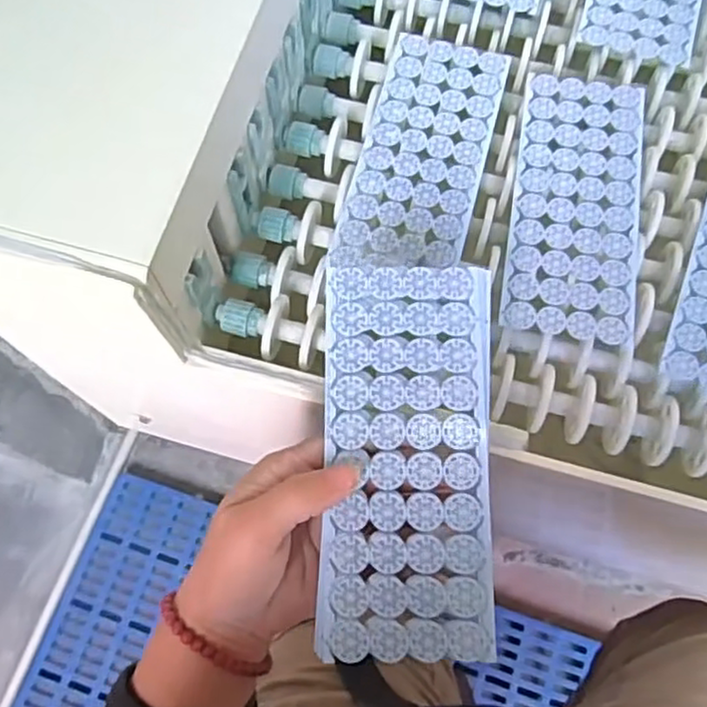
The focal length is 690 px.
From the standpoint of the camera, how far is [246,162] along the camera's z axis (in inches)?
16.50

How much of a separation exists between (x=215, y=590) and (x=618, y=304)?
0.280 m

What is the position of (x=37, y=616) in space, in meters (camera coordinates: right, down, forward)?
(-0.576, 0.479, 1.258)

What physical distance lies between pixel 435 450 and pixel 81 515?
114.3 centimetres

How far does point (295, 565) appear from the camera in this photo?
0.344 meters

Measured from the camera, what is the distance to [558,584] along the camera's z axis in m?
1.270

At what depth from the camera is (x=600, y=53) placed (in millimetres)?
497

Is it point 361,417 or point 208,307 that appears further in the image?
point 208,307

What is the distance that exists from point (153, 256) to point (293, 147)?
7.41 inches

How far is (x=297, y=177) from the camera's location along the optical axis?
1.525ft

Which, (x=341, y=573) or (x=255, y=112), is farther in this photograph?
(x=255, y=112)

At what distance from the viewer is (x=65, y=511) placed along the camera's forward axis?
129.0 cm

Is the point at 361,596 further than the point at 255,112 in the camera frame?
No

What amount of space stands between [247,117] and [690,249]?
0.283 m

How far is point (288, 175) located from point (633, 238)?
8.90 inches

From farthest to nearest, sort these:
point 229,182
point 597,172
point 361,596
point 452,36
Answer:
point 452,36 > point 597,172 > point 229,182 > point 361,596

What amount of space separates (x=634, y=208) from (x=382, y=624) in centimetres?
29.7

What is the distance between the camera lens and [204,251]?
1.266 ft

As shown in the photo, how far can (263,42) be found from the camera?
40.1 centimetres

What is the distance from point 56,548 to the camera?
4.218 ft

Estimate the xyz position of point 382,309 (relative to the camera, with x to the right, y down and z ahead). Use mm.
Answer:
(15, -23, 355)

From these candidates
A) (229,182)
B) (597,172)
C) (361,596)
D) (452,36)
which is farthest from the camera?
(452,36)

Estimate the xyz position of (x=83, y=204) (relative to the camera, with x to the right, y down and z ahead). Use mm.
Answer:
(-129, -71, 331)
